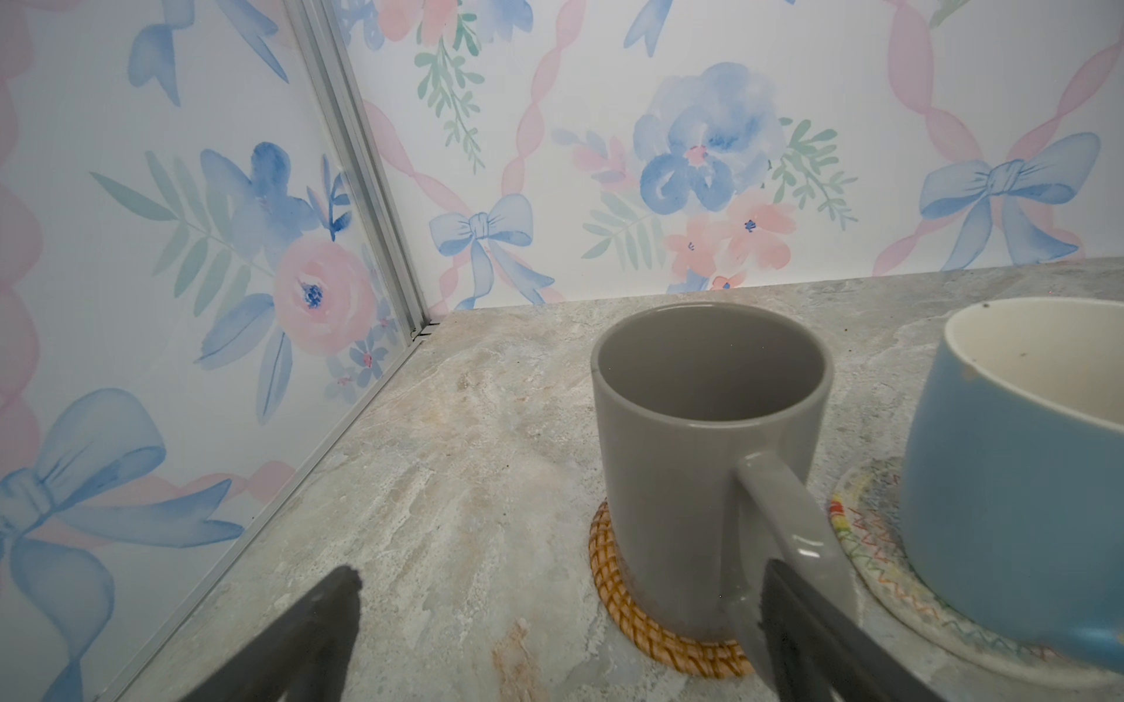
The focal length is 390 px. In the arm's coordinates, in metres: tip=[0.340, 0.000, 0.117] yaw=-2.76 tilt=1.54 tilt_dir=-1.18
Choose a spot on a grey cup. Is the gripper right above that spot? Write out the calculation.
Grey cup: at (706, 437)
Going straight down, the gripper lands: below the image
Offset right in the image: about 0.046 m
Offset up in the image: about 0.030 m
Image right, in the arm's axes = (cos(yaw), sin(yaw)) = (cos(-2.76), sin(-2.76)) = (-0.928, -0.372)
Image up, in the arm's axes = (-sin(yaw), cos(yaw)) = (0.372, -0.928)
Move = offset right * image right + offset up * image up = 0.046 * (-0.928, -0.372) + 0.030 * (0.372, -0.928) = (-0.032, -0.045) m
Goal = tip + move = (0.340, 0.000) + (-0.032, -0.045) = (0.308, -0.045) m
Length of the move = sqrt((-0.032)^2 + (-0.045)^2) = 0.055 m
Lined up (within 0.02 m)? 0.055 >= 0.02, so no
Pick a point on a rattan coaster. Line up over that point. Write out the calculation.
Rattan coaster: at (633, 626)
Going straight down, the gripper lands: below the image
Offset right in the image: about 0.023 m
Offset up in the image: about 0.046 m
Image right, in the arm's axes = (cos(yaw), sin(yaw)) = (cos(-2.76), sin(-2.76)) = (-0.928, -0.372)
Image up, in the arm's axes = (-sin(yaw), cos(yaw)) = (0.372, -0.928)
Move = offset right * image right + offset up * image up = 0.023 * (-0.928, -0.372) + 0.046 * (0.372, -0.928) = (-0.004, -0.051) m
Goal = tip + move = (0.340, 0.000) + (-0.004, -0.051) = (0.336, -0.051) m
Length of the move = sqrt((-0.004)^2 + (-0.051)^2) = 0.051 m
Lined up before the move (within 0.02 m)? 0.051 >= 0.02, so no
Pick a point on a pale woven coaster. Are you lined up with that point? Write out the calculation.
Pale woven coaster: at (876, 547)
Going straight down, the gripper lands: below the image
Offset right in the image: about 0.145 m
Offset up in the image: about 0.069 m
Image right, in the arm's axes = (cos(yaw), sin(yaw)) = (cos(-2.76), sin(-2.76)) = (-0.928, -0.372)
Image up, in the arm's axes = (-sin(yaw), cos(yaw)) = (0.372, -0.928)
Move = offset right * image right + offset up * image up = 0.145 * (-0.928, -0.372) + 0.069 * (0.372, -0.928) = (-0.109, -0.118) m
Goal = tip + move = (0.340, 0.000) + (-0.109, -0.118) = (0.231, -0.118) m
Length of the move = sqrt((-0.109)^2 + (-0.118)^2) = 0.161 m
Lined up (within 0.02 m)? 0.161 >= 0.02, so no
